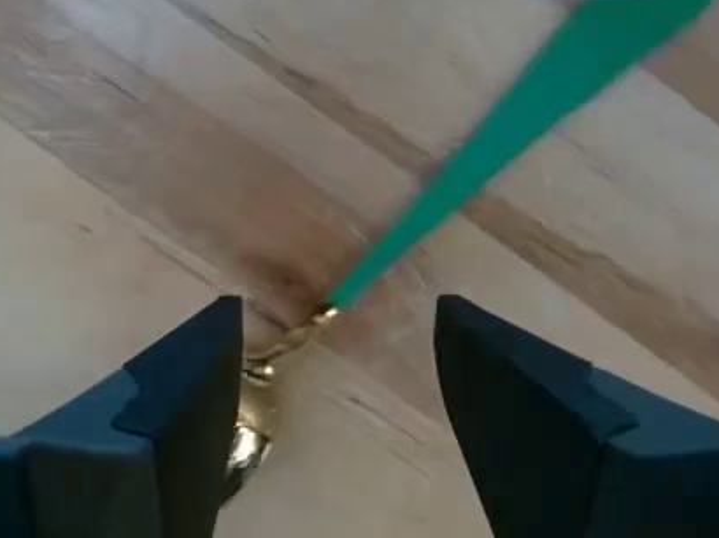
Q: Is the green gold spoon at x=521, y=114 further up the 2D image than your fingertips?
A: yes
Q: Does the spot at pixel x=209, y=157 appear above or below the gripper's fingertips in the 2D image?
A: above
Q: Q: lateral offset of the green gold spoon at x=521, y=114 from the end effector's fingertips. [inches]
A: 1.4 in right
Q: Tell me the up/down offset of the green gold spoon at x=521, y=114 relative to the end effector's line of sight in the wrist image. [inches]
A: 1.4 in up
